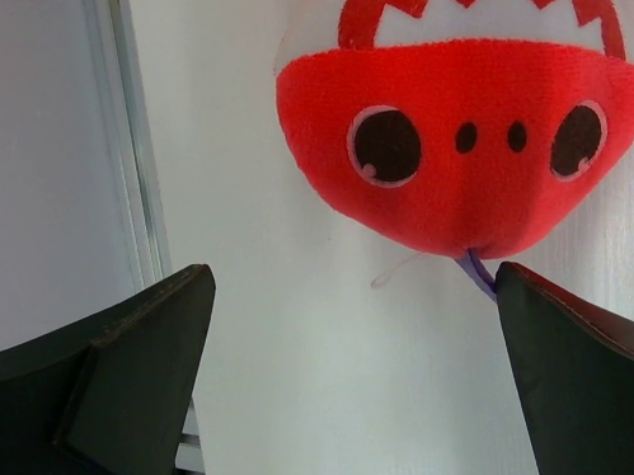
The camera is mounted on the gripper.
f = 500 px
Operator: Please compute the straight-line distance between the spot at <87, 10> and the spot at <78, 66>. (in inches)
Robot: 1.4 inches
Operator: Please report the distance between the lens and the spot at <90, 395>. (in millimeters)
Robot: 86 millimeters
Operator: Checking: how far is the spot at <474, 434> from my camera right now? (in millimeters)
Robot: 255 millimeters
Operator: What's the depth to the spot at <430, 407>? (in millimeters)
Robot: 262 millimeters
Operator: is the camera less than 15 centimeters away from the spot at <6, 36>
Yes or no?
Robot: No
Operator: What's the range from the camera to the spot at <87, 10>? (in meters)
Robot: 0.322 meters
